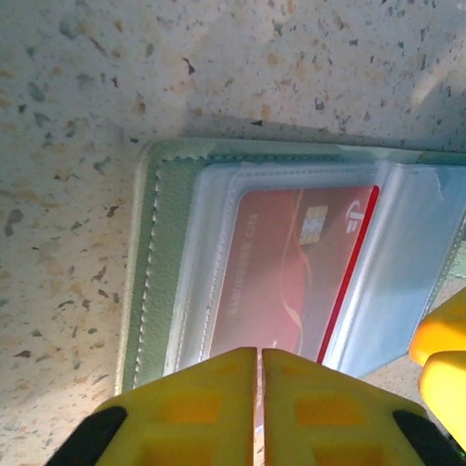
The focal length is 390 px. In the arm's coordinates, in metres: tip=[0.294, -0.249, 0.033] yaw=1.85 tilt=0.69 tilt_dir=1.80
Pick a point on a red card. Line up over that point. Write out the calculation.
Red card: pixel (283, 277)
Spot straight below the gripper: (217, 327)
Error right in the image ~ 0.022 m
Error up in the image ~ 0.008 m
Image right, in the arm's axes = (cos(yaw), sin(yaw)) = (cos(1.85), sin(1.85)) = (-0.276, 0.961)
Image up, in the arm's axes = (-sin(yaw), cos(yaw)) = (-0.961, -0.276)
Move = error right * image right + error up * image up = 0.022 * (-0.276, 0.961) + 0.008 * (-0.961, -0.276) = (-0.014, 0.019) m
Goal = tip + move = (0.294, -0.249) + (-0.014, 0.019) = (0.280, -0.230) m
Distance to move = sqrt((-0.014)**2 + 0.019**2) = 0.024 m
Lined up to begin with (within 0.02 m)? 0.024 >= 0.02, so no
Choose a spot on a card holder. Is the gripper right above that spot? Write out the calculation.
Card holder: pixel (156, 247)
Spot straight below the gripper: (217, 327)
Error right in the image ~ -0.012 m
Error up in the image ~ 0.030 m
Image right, in the arm's axes = (cos(yaw), sin(yaw)) = (cos(1.85), sin(1.85)) = (-0.276, 0.961)
Image up, in the arm's axes = (-sin(yaw), cos(yaw)) = (-0.961, -0.276)
Move = error right * image right + error up * image up = -0.012 * (-0.276, 0.961) + 0.030 * (-0.961, -0.276) = (-0.026, -0.020) m
Goal = tip + move = (0.294, -0.249) + (-0.026, -0.020) = (0.268, -0.269) m
Distance to move = sqrt((-0.026)**2 + (-0.020)**2) = 0.033 m
Lined up (within 0.02 m)? 0.033 >= 0.02, so no
